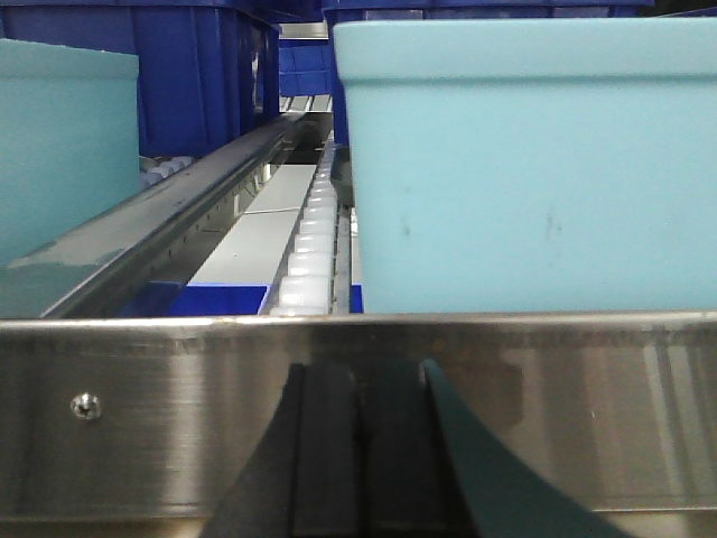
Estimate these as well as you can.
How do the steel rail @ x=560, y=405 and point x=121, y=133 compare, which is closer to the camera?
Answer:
The steel rail @ x=560, y=405.
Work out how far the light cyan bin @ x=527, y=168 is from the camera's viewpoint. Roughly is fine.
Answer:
0.20m.
